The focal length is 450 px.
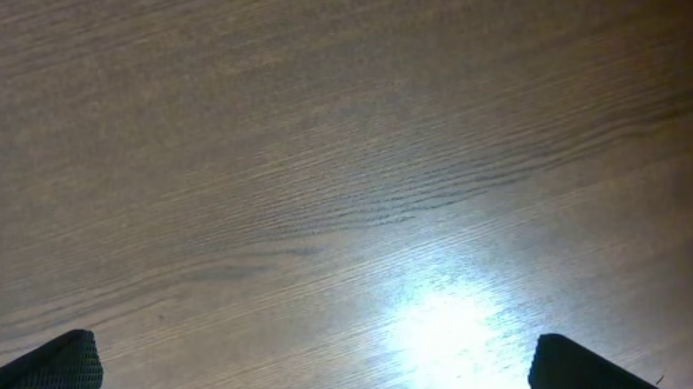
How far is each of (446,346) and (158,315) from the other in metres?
0.226

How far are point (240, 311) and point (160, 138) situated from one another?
0.444 ft

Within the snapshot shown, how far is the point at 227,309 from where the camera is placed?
32.1 cm

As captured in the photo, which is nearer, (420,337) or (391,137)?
(391,137)

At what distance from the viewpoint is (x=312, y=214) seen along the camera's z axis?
31.9cm

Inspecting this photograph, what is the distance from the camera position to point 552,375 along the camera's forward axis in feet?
0.297

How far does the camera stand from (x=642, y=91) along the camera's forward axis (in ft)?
1.169

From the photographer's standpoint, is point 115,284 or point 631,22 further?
point 631,22

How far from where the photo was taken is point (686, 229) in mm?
395

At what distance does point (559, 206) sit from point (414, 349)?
0.529ft

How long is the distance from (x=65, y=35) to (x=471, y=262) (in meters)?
0.323

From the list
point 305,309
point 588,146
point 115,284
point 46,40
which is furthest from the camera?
point 588,146

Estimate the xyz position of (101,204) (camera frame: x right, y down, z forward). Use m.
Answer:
(-0.163, 0.007, 0.286)

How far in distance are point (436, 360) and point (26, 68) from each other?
1.185 ft

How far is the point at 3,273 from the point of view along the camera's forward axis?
0.281m

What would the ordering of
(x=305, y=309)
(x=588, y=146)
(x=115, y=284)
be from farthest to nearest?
(x=588, y=146) > (x=305, y=309) > (x=115, y=284)

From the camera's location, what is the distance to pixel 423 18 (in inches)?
12.08

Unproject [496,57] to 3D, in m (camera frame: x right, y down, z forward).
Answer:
(0.106, -0.098, 0.324)

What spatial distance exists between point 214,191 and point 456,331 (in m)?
0.222

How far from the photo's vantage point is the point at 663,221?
38.8 cm

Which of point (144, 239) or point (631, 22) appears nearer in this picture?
point (144, 239)

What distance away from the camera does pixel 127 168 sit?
284 millimetres

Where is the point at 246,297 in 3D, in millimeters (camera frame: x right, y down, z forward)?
(-73, 75, 322)
